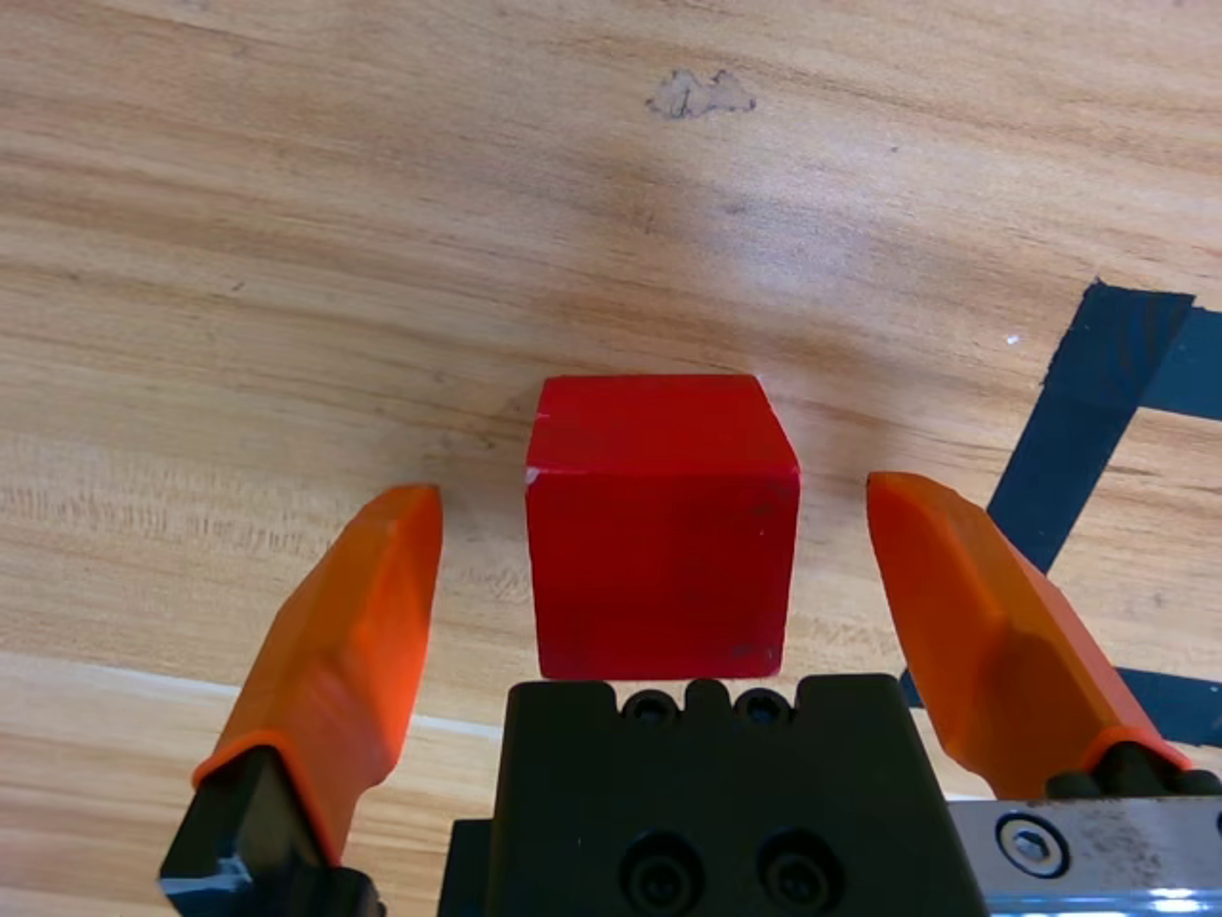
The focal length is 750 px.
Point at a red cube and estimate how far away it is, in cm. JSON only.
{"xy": [659, 522], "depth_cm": 10.7}
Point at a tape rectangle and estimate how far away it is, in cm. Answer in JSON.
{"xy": [1127, 440], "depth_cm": 14.9}
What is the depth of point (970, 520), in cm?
11.4
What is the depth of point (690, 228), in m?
0.131
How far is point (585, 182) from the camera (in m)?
0.128
